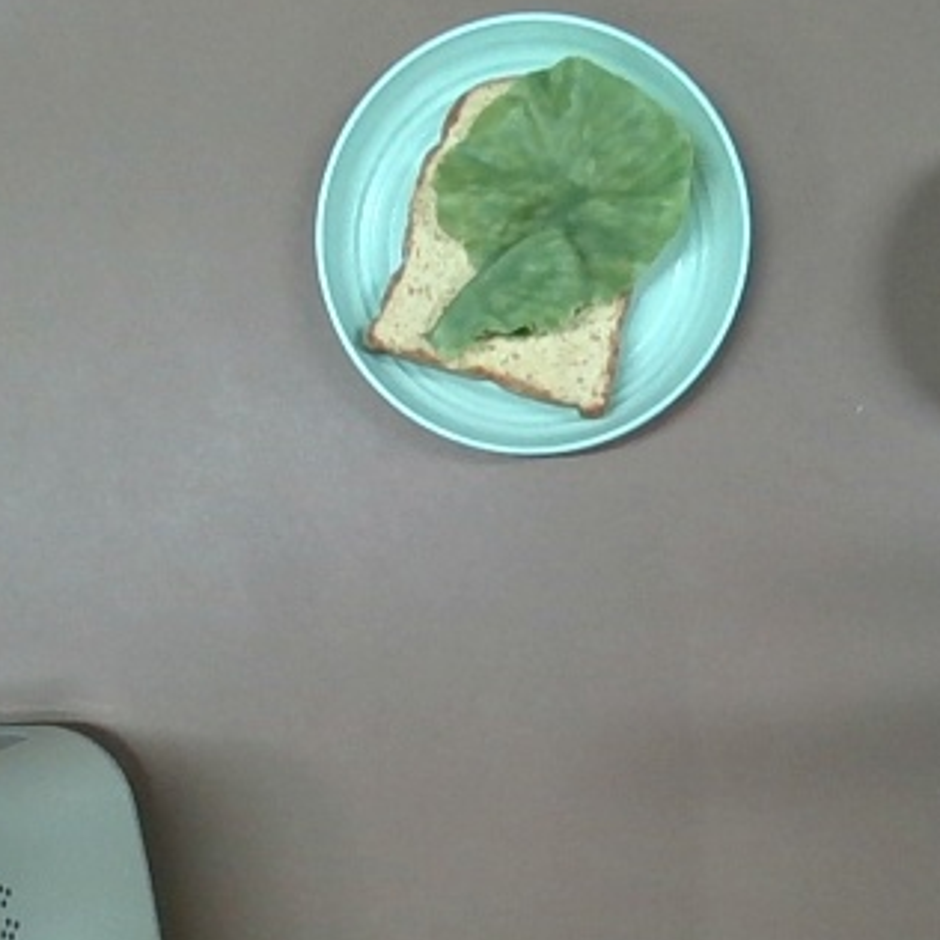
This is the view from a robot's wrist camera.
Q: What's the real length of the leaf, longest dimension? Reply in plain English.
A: around 150 millimeters
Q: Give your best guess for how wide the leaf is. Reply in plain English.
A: Close to 102 millimeters.
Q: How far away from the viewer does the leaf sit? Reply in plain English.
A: Approximately 528 millimeters.
